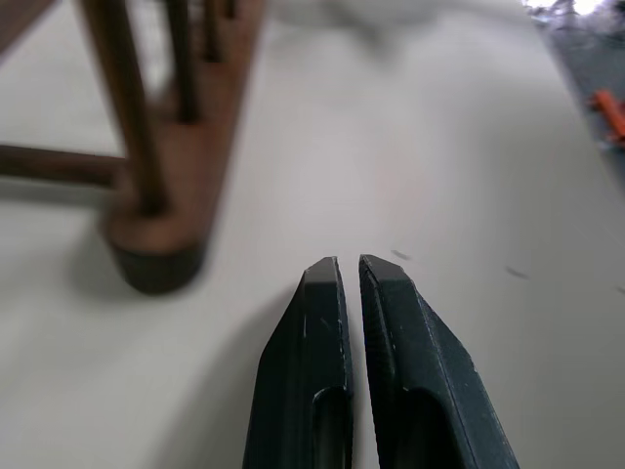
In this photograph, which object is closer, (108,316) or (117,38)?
(117,38)

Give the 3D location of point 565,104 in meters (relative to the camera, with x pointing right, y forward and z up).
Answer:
(0.133, 0.201, 0.069)

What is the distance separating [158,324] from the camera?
97mm

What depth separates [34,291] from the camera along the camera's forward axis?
98 mm

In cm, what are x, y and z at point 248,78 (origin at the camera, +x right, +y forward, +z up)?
(-2.8, 16.7, 6.8)

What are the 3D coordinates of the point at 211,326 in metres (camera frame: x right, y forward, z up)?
(-0.026, 0.099, -0.023)

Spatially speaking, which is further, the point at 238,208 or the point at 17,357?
the point at 238,208

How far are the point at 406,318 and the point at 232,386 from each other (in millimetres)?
46

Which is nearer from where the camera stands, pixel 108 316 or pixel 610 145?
pixel 108 316

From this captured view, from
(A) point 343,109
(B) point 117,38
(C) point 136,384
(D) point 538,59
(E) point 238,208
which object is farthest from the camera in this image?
(D) point 538,59

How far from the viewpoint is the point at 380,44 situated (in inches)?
8.30

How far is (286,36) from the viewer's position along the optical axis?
7.91 inches

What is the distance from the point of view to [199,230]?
0.306 feet

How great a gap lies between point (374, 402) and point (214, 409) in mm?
38

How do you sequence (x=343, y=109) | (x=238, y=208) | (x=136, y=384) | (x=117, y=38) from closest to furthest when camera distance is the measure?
(x=117, y=38), (x=136, y=384), (x=238, y=208), (x=343, y=109)

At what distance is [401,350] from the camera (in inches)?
2.52

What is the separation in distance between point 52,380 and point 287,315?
57 mm

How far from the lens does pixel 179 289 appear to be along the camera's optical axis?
4.09 inches

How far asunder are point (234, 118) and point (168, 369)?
8.3cm

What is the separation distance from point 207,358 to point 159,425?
0.69 inches

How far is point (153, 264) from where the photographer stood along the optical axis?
89mm

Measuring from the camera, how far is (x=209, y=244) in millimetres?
114
